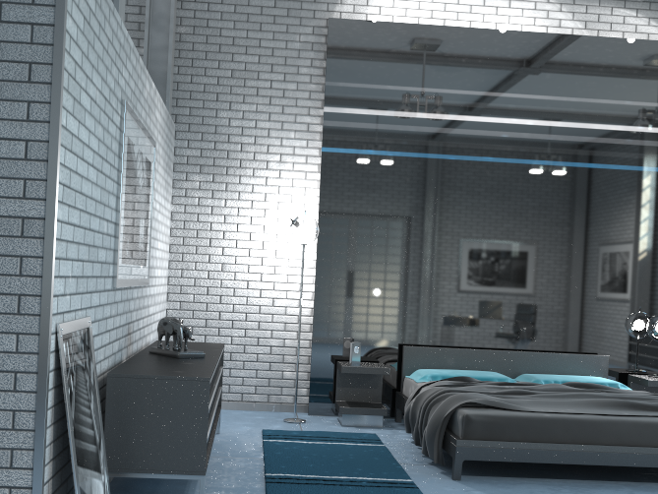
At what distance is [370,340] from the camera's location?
769 centimetres

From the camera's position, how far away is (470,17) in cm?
802

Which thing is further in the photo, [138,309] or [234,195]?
[234,195]

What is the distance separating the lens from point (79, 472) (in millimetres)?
3397

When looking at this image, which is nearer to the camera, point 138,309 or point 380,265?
point 138,309

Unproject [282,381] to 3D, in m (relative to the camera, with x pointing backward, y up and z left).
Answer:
(-7.76, -1.20, 0.41)

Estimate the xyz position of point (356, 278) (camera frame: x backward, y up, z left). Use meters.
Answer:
(-7.70, -0.28, -0.24)

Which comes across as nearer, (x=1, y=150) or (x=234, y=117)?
(x=1, y=150)

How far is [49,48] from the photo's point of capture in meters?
3.25

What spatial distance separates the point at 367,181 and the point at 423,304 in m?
1.20

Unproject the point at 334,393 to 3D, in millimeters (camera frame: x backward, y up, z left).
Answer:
(-7646, -1289, -52)

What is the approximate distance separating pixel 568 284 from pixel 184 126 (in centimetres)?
370

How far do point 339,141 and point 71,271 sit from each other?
442 centimetres

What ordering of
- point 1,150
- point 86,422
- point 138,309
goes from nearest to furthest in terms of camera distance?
point 1,150 < point 86,422 < point 138,309

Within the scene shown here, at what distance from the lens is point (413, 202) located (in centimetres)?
777

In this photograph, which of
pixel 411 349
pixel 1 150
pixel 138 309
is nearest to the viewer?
pixel 1 150

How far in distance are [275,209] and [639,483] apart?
3.80 metres

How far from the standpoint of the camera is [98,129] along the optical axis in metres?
4.07

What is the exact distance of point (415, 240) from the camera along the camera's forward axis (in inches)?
305

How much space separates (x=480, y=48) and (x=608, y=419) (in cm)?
372

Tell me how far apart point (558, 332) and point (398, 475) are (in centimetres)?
302

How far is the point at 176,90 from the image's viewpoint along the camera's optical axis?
7.77 meters

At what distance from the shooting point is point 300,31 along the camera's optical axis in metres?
7.88
